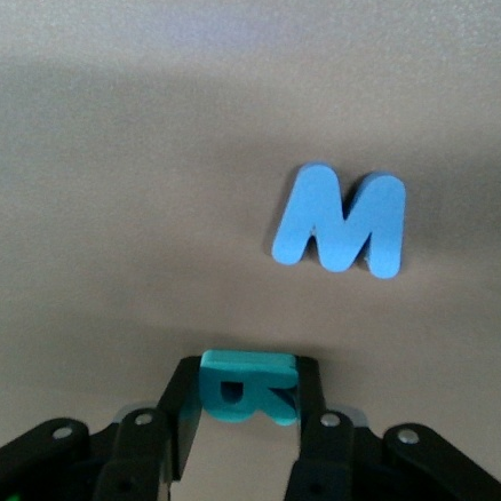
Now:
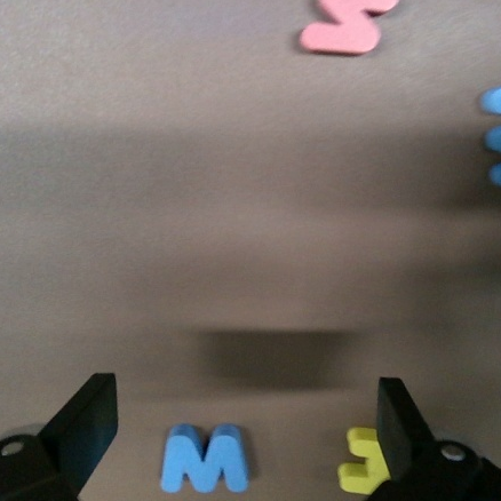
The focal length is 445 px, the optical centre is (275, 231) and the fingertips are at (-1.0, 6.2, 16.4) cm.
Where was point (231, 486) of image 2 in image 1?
[375, 267]
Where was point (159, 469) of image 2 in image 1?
[274, 222]
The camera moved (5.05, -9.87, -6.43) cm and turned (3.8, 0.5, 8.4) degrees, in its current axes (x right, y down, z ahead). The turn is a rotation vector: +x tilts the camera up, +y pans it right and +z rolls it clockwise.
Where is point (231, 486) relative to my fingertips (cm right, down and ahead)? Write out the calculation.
Match in image 1: (375, 267)
Lens distortion: small
Corrected for the turn = (375, 267) rotated by (-3.8, -0.5, -8.4) degrees = (378, 282)
Shift in y = 282 - 486 = -204 px
Pixels from centre = 282 - 231 = 51 px
Depth = (focal length * move down - pixels from centre * move ahead) / shift = (445 * (-9.87) - 51 * (-6.43)) / (-204) = (-4392.15 - (-327.93)) / (-204) = -4064.22 / (-204) = 19.9 cm
Right of the camera = (x - centre x) * depth / focal length = (231 - 275) * 19.9 / 445 = -2.0 cm
Down from the camera = (y - centre y) * depth / focal length = (486 - 231) * 19.9 / 445 = 11.4 cm
Offset = (right, down, depth) - fingertips = (-2.0, 11.4, 19.9) - (-1.0, 6.2, 16.4) = (-1.0, 5.2, 3.5) cm
Is that point where the fingertips would close? no
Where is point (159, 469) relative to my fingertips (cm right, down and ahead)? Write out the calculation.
Match in image 1: (274, 222)
Lens distortion: small
Corrected for the turn = (274, 222) rotated by (-3.8, -0.5, -8.4) degrees = (271, 252)
Shift in y = 252 - 469 = -217 px
Pixels from centre = 252 - 231 = 21 px
Depth = (focal length * move down - pixels from centre * move ahead) / shift = (445 * (-9.87) - 21 * (-6.43)) / (-217) = (-4392.15 - (-135.03)) / (-217) = -4257.12 / (-217) = 19.6 cm
Right of the camera = (x - centre x) * depth / focal length = (159 - 275) * 19.6 / 445 = -5.1 cm
Down from the camera = (y - centre y) * depth / focal length = (469 - 231) * 19.6 / 445 = 10.5 cm
Offset = (right, down, depth) - fingertips = (-5.1, 10.5, 19.6) - (-1.0, 6.2, 16.4) = (-4.1, 4.3, 3.2) cm
Is that point where the fingertips would close? no
